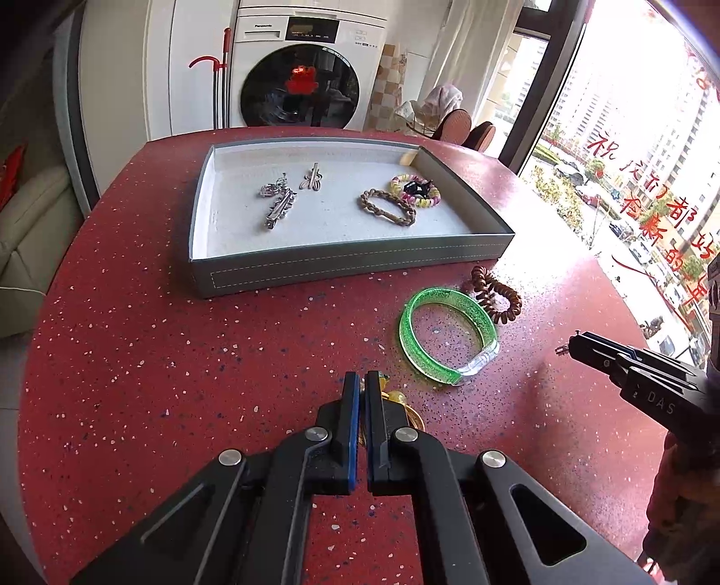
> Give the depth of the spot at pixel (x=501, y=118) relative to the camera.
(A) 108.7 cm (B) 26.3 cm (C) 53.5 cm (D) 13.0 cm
A
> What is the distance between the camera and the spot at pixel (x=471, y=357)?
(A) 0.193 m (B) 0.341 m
A
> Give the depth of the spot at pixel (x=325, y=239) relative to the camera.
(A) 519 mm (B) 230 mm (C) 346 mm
B
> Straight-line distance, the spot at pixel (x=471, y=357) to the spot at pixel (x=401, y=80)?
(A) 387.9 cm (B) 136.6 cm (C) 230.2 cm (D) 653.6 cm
B
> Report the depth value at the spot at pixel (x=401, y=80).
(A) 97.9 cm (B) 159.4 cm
A
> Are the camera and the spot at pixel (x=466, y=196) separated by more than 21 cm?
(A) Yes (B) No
A
